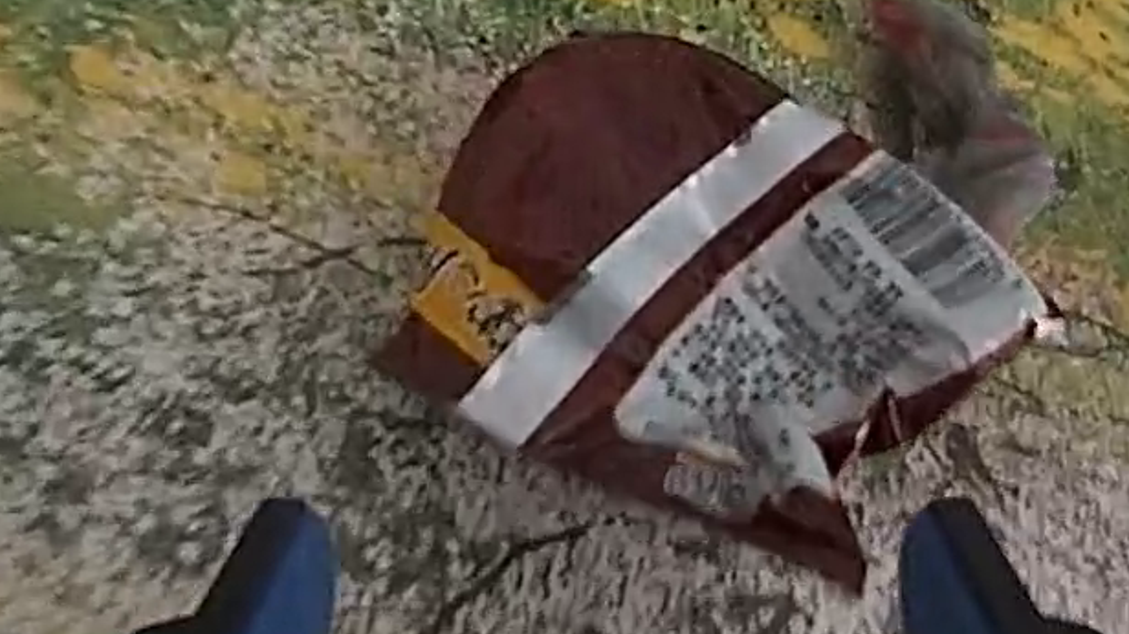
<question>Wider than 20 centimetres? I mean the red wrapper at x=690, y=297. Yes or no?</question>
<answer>no</answer>
